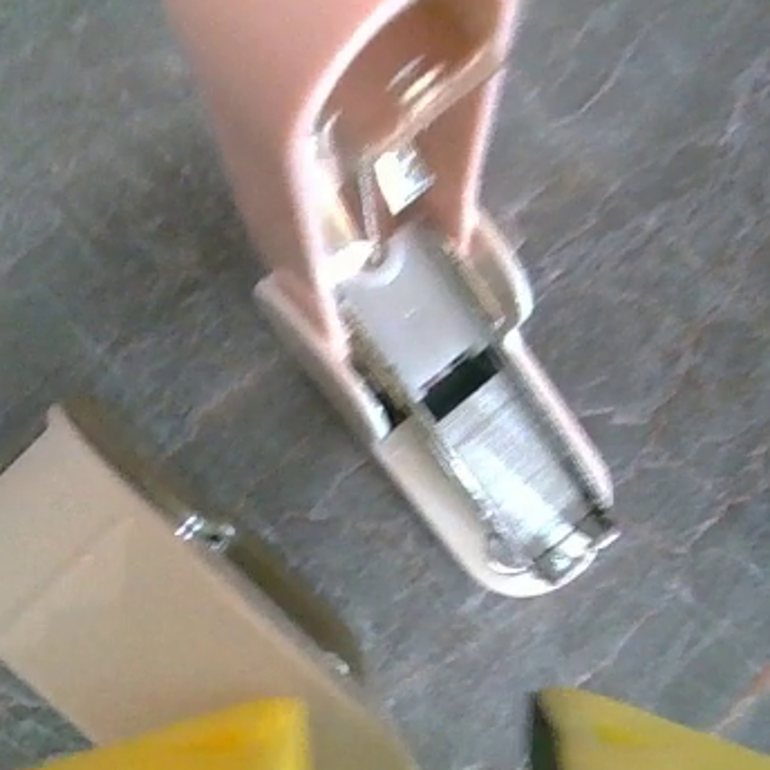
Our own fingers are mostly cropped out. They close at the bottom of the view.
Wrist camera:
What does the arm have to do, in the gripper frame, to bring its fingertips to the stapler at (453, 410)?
0.2in to the right, 0.8in up, 1.5in forward
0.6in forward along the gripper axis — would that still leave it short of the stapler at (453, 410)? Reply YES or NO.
YES
